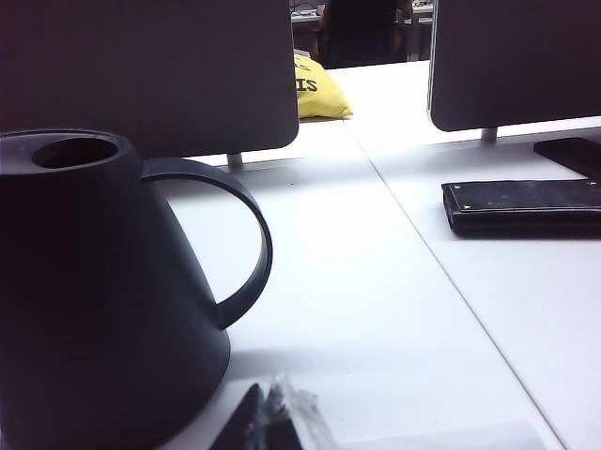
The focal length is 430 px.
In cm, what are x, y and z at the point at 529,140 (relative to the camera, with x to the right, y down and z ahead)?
(34.9, -13.1, 67.1)

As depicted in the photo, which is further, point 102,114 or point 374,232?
point 102,114

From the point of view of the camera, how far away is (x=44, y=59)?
539 millimetres

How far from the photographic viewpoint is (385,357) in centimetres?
30.4

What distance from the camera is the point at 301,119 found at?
861mm

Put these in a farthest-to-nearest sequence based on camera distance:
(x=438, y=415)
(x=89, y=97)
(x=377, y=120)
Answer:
1. (x=377, y=120)
2. (x=89, y=97)
3. (x=438, y=415)

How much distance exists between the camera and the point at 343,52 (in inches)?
121.21

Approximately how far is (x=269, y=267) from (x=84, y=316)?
0.383 feet

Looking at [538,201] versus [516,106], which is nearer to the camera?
[538,201]

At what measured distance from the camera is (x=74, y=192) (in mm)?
198

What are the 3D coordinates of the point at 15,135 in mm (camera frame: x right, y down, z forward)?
(-157, -48, 232)

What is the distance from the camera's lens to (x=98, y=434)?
0.237 metres

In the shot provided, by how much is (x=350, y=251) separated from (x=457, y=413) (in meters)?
0.194

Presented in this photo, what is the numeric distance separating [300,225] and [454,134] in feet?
1.245

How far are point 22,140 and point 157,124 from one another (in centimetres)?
39.0

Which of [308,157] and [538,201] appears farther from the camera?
[308,157]

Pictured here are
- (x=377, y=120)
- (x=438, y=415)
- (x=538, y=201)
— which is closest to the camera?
(x=438, y=415)

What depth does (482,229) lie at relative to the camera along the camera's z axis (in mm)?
435

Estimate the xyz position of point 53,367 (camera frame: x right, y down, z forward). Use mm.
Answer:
(-126, 73, 215)

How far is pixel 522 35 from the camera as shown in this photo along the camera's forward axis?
59.7 cm

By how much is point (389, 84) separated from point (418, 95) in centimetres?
13.4

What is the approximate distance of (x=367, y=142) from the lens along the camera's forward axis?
0.718 m

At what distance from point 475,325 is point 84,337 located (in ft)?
0.871
